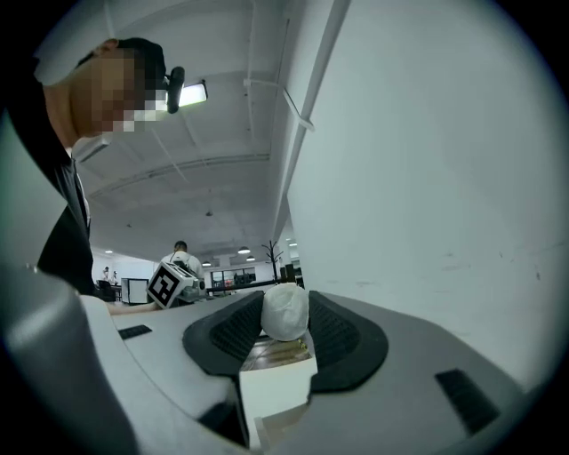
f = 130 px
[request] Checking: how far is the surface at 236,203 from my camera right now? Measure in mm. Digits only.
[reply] 4372
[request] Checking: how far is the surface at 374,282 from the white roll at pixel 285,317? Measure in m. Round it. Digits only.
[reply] 0.53
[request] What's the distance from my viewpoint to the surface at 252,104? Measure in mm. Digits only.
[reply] 1576
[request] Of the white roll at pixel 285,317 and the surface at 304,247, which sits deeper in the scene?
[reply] surface at 304,247
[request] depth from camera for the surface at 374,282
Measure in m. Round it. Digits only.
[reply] 0.45
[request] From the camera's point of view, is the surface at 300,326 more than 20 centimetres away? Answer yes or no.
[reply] no
